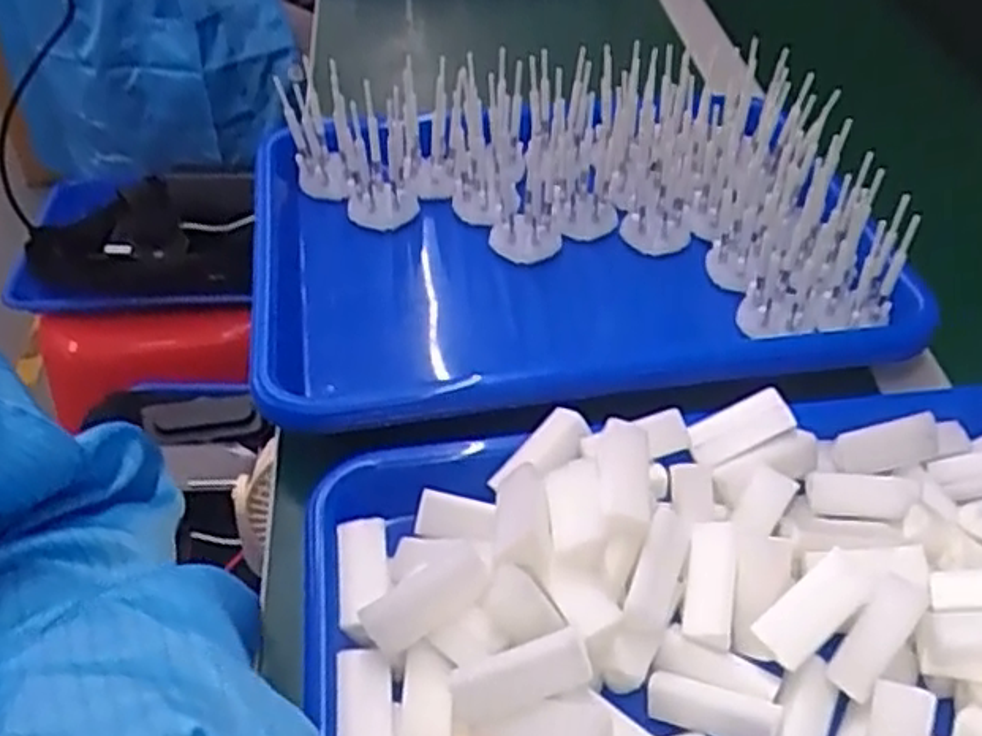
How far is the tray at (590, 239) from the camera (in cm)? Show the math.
Opposite edges: (253, 303), (920, 217)
Actual size ≈ 35.1 cm
Apparent size = sqrt((920 - 253)^2 + (303 - 217)^2) = 673 px
Focal length ≈ 920 px
Distance = focal length * actual size / apparent size = 920 * 35.1 / 673 = 48.0 cm
